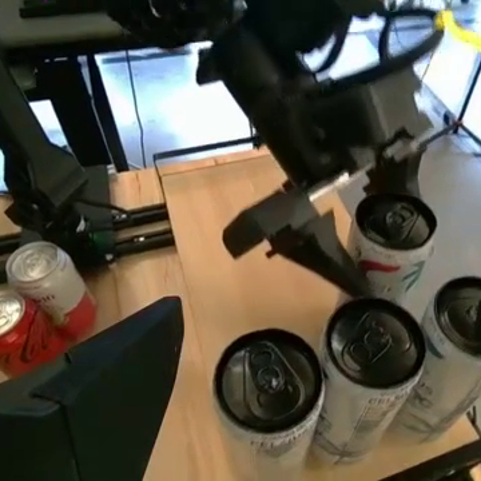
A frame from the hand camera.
Prompt: To pan the camera from the black-topped can near column 456, row 378 toward the tall silver printed beverage can near column 373, row 356, which way should it turn, left or right?
Response: Left

Prompt: Which of the red can near column 11, row 333 or the tall silver printed beverage can near column 373, row 356 could a straight wire from the camera reach using the shorter length?
Response: The tall silver printed beverage can

Prompt: Tracing a straight line with your finger from the red can near column 11, row 333 toward the black-topped can near column 456, row 378, do you move left or right?
Response: Right

Prompt: If a person has spotted the red can near column 11, row 333, is looking rightward in the picture the right advice for finding the tall silver printed beverage can near column 373, row 356?
Response: Yes

